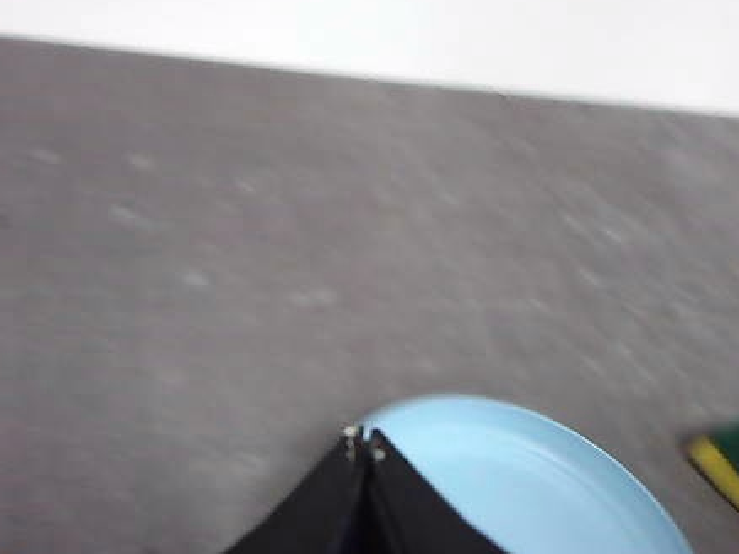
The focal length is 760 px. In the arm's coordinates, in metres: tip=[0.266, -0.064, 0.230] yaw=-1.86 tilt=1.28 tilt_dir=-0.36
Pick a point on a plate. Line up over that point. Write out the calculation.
Plate: pixel (537, 485)
Going straight down, the gripper lands: below the picture
Error right in the picture ≈ 0.155 m
Error up in the picture ≈ 0.191 m
Picture right, in the arm's axes = (cos(yaw), sin(yaw)) = (cos(-1.86), sin(-1.86)) = (-0.285, -0.958)
Picture up, in the arm's axes = (-sin(yaw), cos(yaw)) = (0.958, -0.285)
Move = error right × picture right + error up × picture up = 0.155 × (-0.285, -0.958) + 0.191 × (0.958, -0.285) = (0.139, -0.203) m
Target = tip + move = (0.266, -0.064) + (0.139, -0.203) = (0.405, -0.267) m
Distance to move = √(0.139² + (-0.203)²) = 0.246 m
Lined up before the move (within 0.02 m)? 0.246 ≥ 0.02, so no
